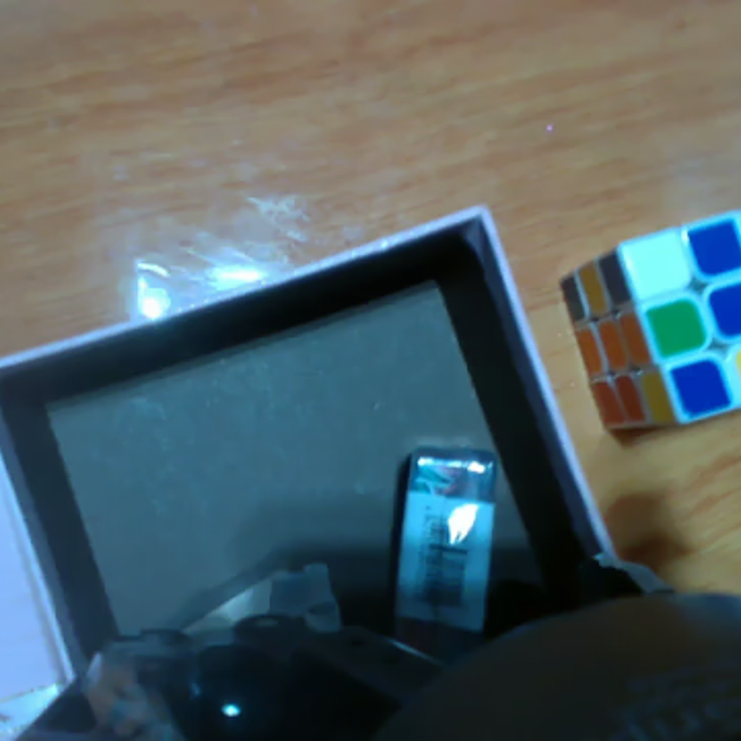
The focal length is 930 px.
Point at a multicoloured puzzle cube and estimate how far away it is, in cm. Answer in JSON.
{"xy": [711, 332], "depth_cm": 23.7}
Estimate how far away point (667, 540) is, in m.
0.286
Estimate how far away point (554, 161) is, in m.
0.297
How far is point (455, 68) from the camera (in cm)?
30.0
